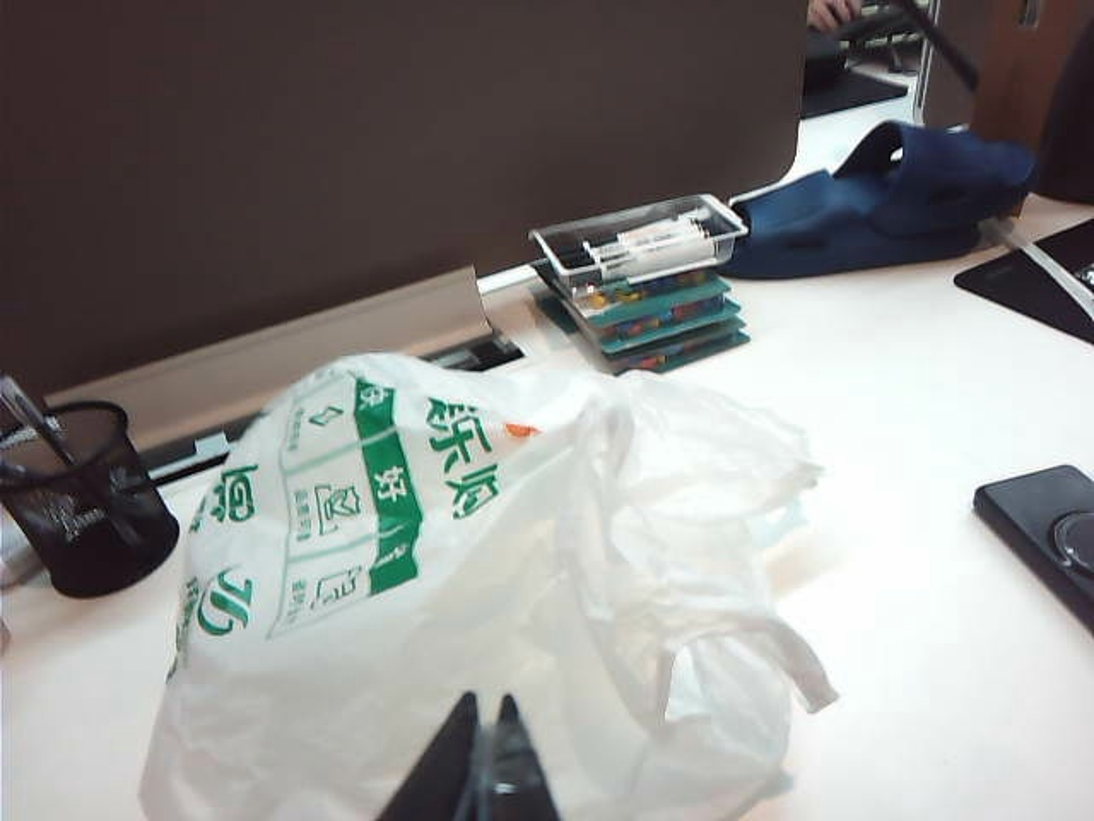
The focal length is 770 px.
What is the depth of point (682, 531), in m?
0.442
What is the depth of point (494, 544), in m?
0.314
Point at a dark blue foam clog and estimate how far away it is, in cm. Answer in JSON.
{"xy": [910, 195], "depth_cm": 71.6}
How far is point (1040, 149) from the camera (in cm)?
78.3
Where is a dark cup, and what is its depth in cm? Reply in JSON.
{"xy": [93, 513], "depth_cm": 48.9}
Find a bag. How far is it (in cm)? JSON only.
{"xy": [419, 534], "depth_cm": 33.1}
